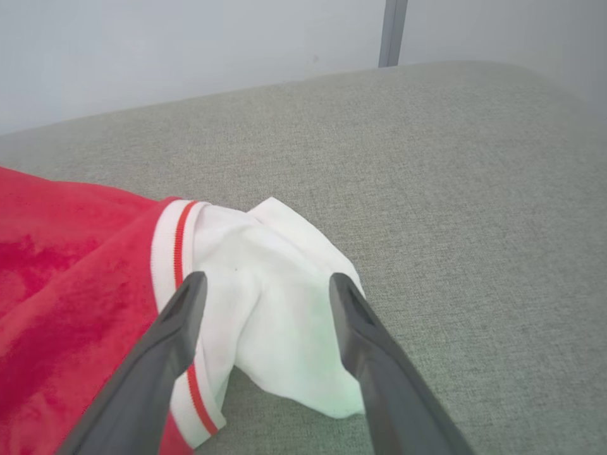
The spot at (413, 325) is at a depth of 159 millimeters.
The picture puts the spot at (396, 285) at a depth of 171 millimeters.
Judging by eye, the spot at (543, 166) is 233 millimeters from the camera.
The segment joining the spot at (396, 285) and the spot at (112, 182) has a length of 214 millimeters.
